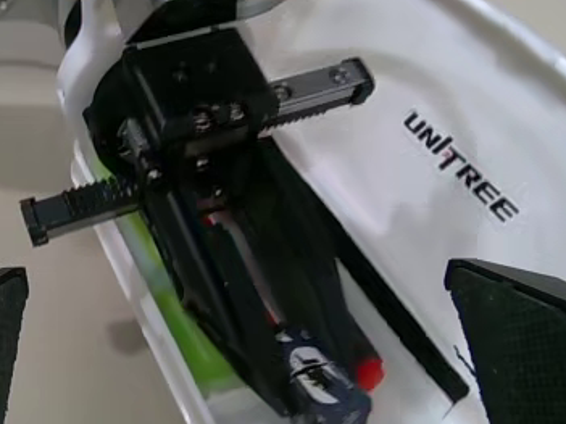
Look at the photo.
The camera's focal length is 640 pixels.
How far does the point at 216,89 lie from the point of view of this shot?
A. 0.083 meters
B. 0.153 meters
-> B
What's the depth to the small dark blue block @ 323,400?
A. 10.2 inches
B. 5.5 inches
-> B
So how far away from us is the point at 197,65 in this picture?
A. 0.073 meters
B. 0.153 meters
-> B
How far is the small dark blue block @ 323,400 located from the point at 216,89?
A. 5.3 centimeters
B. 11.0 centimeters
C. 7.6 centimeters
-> C
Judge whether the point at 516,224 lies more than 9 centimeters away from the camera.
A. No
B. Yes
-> B
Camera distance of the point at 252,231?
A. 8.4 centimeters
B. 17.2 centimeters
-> B
